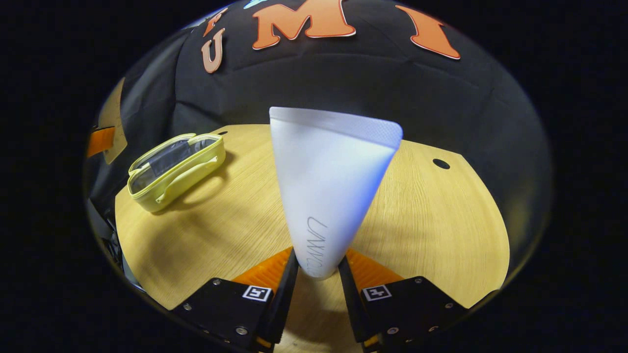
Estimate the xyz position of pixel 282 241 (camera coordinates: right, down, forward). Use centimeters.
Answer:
(-3.6, 7.1, 19.3)

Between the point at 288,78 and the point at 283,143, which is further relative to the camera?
the point at 288,78

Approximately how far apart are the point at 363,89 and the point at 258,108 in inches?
17.26

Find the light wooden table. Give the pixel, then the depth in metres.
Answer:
[431,230], 0.185 metres

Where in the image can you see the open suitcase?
(174, 168)

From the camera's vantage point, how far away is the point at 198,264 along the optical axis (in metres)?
0.156

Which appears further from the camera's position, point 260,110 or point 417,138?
point 260,110

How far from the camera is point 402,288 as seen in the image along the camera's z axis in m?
0.065

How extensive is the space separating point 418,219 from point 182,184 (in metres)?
0.432

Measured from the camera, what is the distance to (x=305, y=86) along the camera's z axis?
46.1 cm

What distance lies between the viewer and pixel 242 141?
48.3 centimetres

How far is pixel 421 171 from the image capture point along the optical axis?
0.300m

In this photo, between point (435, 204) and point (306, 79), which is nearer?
point (435, 204)

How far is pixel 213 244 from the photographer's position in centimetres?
18.5

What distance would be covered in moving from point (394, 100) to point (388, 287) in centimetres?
55.6

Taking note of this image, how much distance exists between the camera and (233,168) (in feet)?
1.128

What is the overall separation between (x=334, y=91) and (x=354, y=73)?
0.105 meters

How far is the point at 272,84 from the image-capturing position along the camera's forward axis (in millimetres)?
483

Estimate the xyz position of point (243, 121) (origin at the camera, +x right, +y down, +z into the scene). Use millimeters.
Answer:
(-335, -392, 681)
